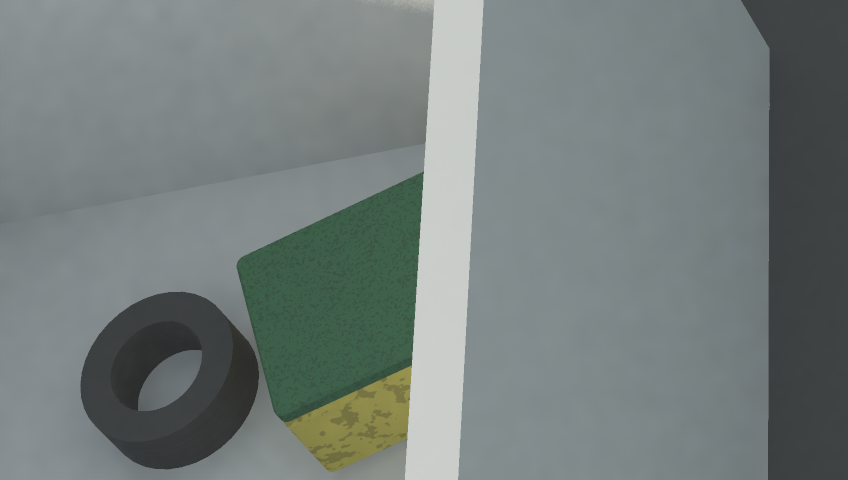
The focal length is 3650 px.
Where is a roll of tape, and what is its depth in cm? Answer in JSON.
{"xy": [193, 411], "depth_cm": 112.8}
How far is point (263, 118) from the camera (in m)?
1.163
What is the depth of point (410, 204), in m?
1.108
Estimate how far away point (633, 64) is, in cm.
100.5
